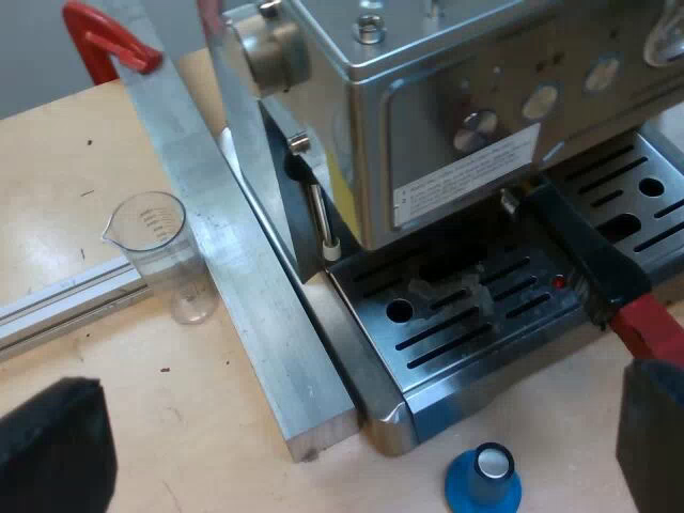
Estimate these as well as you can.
Camera-to-drip tray @ 470,326 range in cm? 44.7
Who's closer to the camera, the point at 647,352 or the point at 312,42? point at 312,42
How far off is the point at 615,39 from whoever took this picture in cm? 24.7
